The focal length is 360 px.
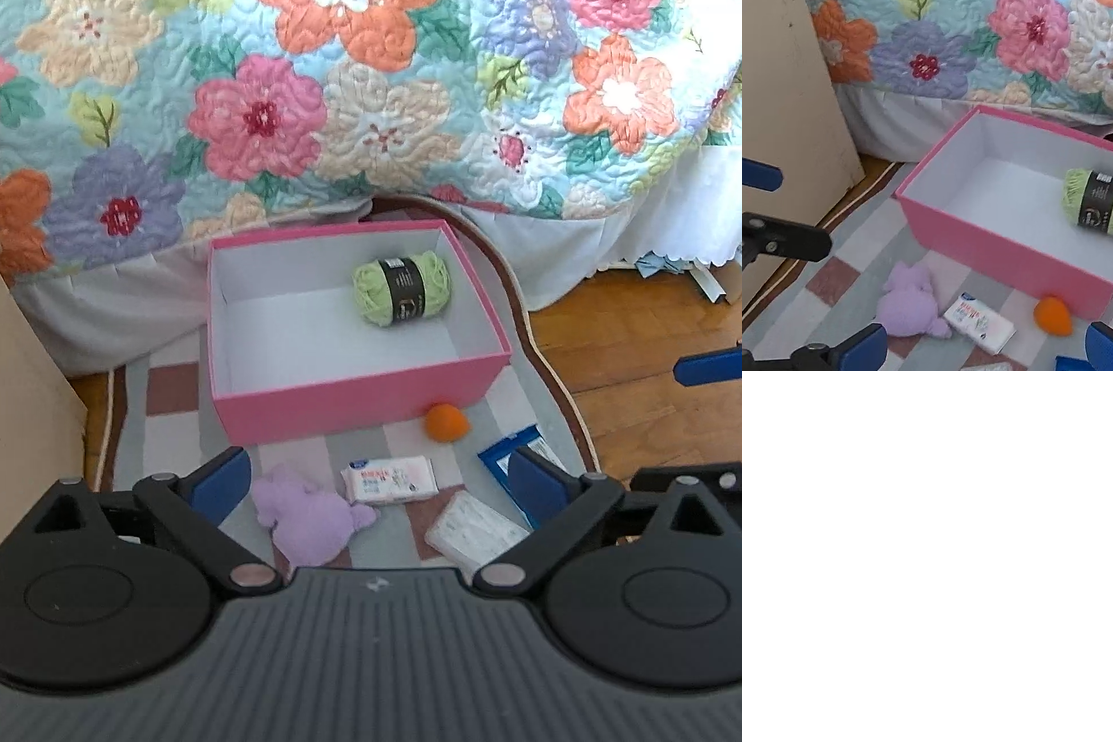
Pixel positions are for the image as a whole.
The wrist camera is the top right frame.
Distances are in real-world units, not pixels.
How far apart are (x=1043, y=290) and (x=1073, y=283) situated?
0.196 ft

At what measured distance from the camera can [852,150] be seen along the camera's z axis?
23.94 inches

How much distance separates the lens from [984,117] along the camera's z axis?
54.1cm

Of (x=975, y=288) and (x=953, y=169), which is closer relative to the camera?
(x=975, y=288)

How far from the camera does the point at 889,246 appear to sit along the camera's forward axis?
0.524 m

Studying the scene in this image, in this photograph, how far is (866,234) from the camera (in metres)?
0.549

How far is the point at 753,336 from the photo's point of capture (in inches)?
17.83

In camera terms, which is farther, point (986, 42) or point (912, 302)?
point (986, 42)

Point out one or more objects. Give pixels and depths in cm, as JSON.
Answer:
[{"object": "tissue pack", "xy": [980, 322], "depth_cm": 39.0}, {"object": "pink box", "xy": [1001, 250], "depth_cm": 38.1}, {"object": "green yarn ball", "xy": [1105, 201], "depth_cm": 41.6}, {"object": "purple plush toy", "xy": [907, 301], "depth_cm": 41.2}, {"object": "orange ball", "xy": [1052, 314], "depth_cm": 36.7}, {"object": "beige cabinet", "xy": [746, 71], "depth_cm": 40.4}]

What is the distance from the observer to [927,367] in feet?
1.249

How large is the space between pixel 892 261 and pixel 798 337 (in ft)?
0.572

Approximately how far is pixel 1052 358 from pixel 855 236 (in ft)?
1.121

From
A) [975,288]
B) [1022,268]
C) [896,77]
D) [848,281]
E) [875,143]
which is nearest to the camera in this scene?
[1022,268]

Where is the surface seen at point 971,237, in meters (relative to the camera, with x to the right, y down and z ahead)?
(0.050, 0.059, 0.401)

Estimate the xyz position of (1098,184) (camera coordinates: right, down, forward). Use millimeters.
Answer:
(221, -6, 430)

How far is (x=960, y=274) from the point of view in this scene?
466 mm

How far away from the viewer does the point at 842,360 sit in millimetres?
87

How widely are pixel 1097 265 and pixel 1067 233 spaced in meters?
0.065
